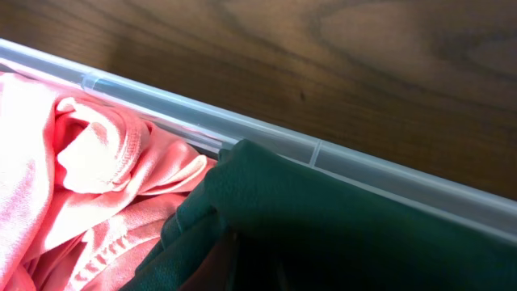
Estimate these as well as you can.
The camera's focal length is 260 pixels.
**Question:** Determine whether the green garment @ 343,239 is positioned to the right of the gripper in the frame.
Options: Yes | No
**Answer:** Yes

